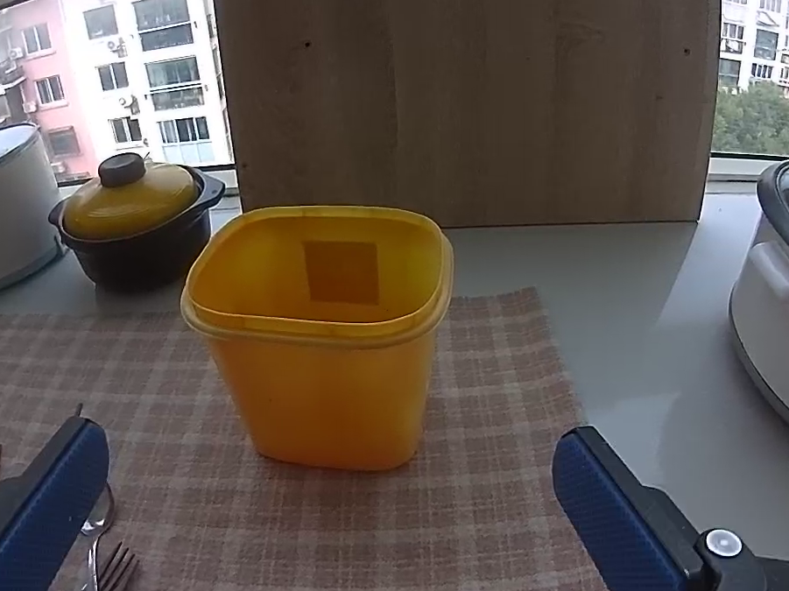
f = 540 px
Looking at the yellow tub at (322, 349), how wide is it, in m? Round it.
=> 0.13 meters
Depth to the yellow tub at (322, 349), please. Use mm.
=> 262 millimeters
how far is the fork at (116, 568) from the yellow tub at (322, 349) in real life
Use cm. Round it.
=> 20 centimeters
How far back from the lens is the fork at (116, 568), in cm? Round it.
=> 29 centimeters
